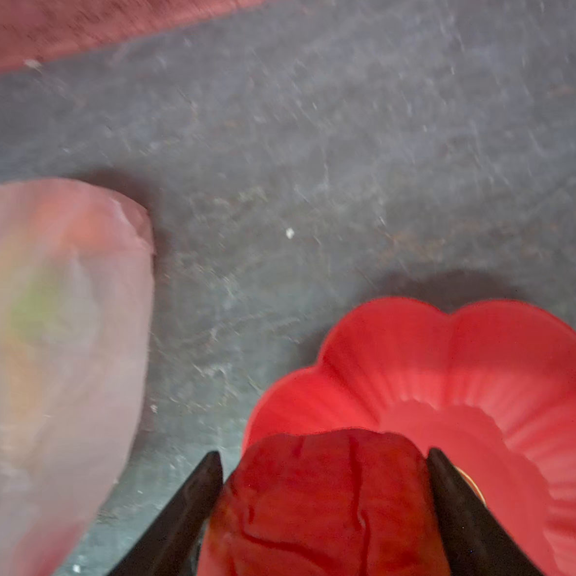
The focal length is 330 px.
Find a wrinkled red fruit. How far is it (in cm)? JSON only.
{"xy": [326, 512], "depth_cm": 7.5}
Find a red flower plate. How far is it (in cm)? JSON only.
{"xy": [565, 396], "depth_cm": 19.1}
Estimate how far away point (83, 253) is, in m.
0.25
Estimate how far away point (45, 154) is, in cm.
39.8
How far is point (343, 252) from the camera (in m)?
0.28
